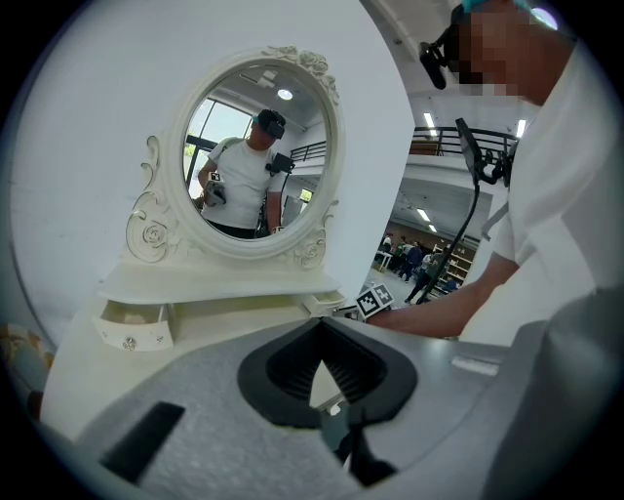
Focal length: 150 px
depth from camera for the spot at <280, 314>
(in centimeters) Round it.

About 46 centimeters

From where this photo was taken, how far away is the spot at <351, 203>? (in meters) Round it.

About 0.70 meters

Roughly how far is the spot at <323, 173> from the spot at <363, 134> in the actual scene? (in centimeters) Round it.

About 34 centimeters

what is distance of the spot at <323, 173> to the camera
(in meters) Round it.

About 0.52 meters

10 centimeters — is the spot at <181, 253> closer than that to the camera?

No

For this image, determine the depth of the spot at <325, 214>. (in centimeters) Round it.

About 58 centimeters

